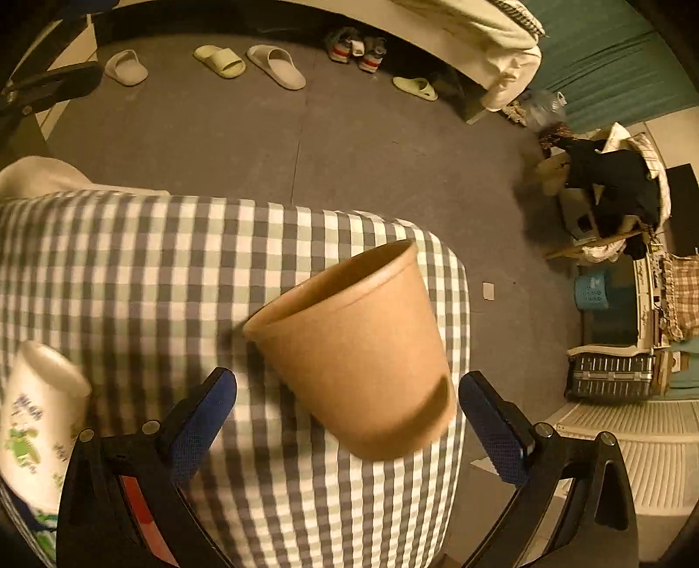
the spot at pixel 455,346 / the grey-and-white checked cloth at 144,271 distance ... 23 cm
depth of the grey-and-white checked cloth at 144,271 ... 12 cm
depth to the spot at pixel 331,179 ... 75 cm
